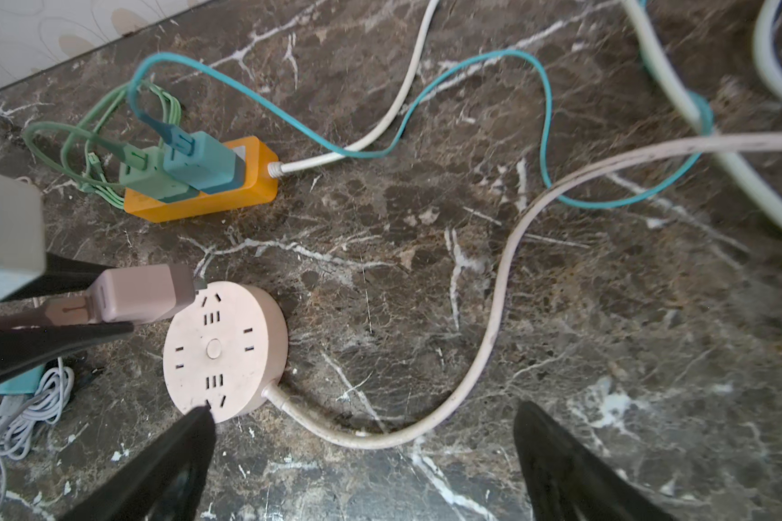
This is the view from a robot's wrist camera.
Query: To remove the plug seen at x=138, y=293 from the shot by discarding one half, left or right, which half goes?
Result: left
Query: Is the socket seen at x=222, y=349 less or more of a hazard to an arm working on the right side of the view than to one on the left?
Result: less
